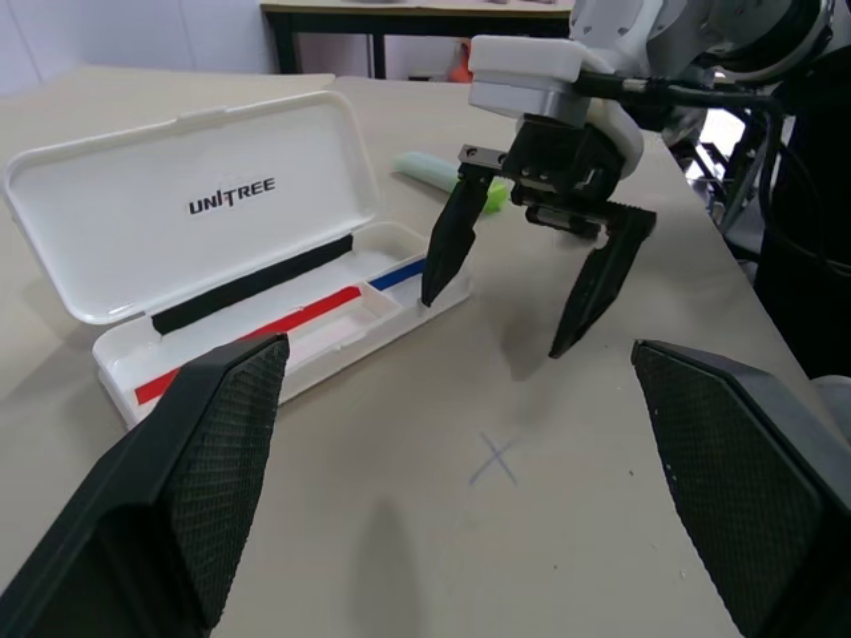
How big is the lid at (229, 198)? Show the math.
True span ≈ 17.5 cm
Edge pixels: (32, 246), (368, 165)
Span in pixels = sqrt((368 - 32)^2 + (246 - 165)^2) = 346 px
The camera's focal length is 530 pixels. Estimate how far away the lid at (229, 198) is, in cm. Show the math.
Distance from the camera = focal length * true span / span in pixels = 530 * 17.5 / 346 = 26.8 cm
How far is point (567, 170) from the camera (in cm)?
22.5
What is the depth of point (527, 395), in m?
0.237
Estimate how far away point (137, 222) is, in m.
0.246
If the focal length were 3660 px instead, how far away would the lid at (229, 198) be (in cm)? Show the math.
Distance from the camera = focal length * true span / span in pixels = 3660 * 17.5 / 346 = 185.1 cm
